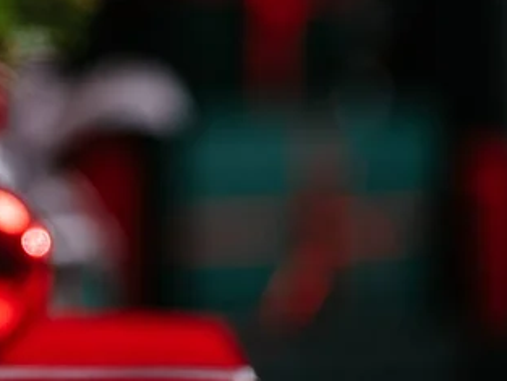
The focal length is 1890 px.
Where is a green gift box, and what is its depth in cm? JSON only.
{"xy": [302, 196], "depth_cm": 153.9}
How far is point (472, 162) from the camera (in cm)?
161.2
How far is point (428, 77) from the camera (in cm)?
178.2
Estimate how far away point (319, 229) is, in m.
1.545
